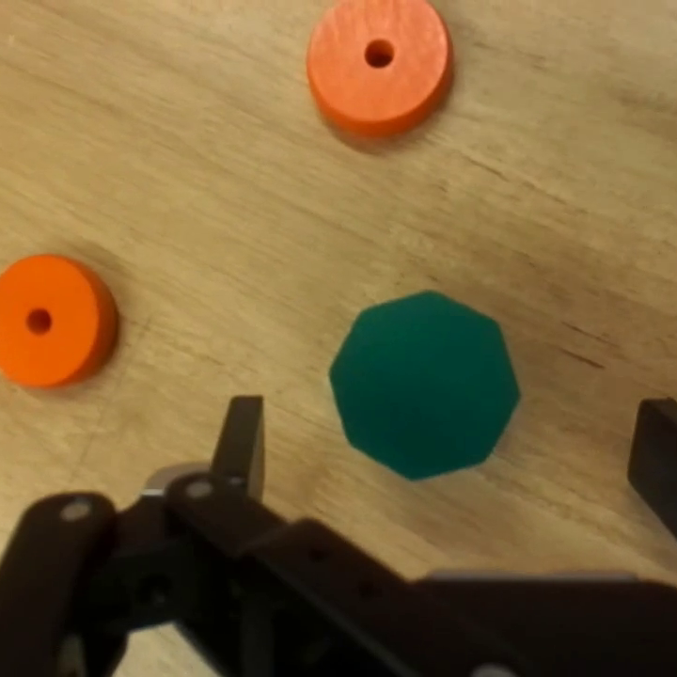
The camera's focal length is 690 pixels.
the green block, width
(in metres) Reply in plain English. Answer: Around 0.037 m, I'd say.
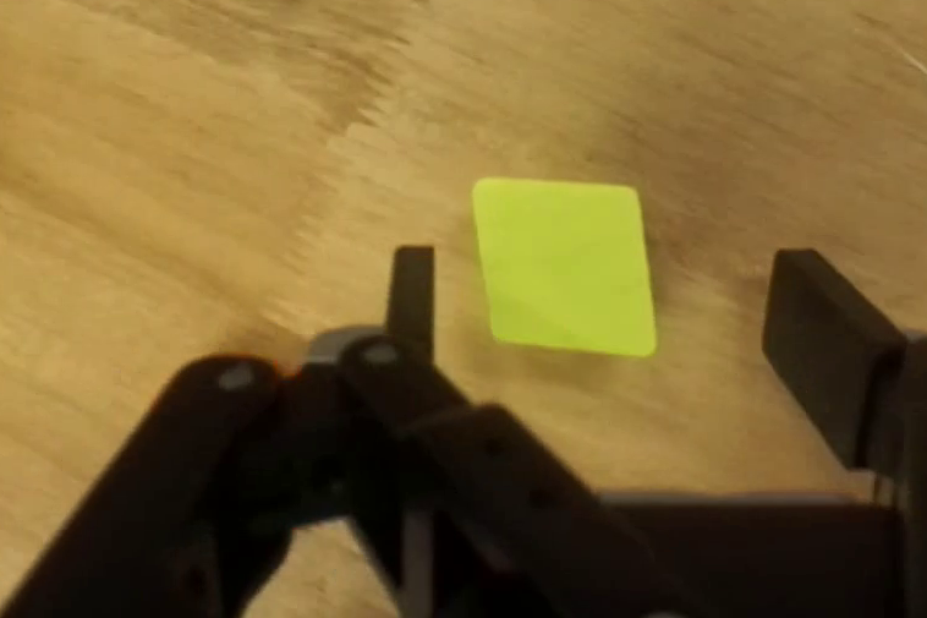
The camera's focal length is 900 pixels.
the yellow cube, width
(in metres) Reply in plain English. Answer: Around 0.028 m, I'd say.
